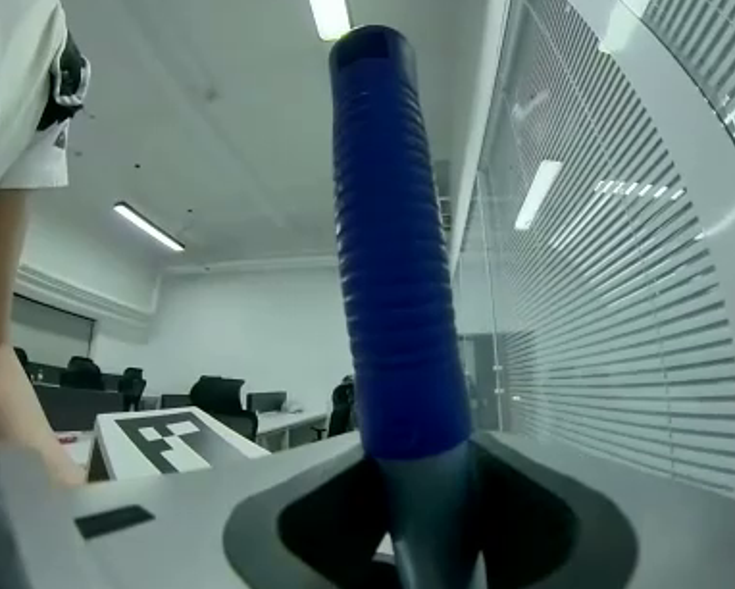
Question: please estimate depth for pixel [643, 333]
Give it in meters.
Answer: approx. 0.33 m

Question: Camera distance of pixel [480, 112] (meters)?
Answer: approx. 1.39 m

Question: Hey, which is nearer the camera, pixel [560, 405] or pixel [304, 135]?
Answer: pixel [560, 405]

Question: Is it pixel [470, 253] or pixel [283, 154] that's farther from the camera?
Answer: pixel [283, 154]

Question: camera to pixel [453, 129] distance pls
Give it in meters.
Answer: approx. 2.80 m

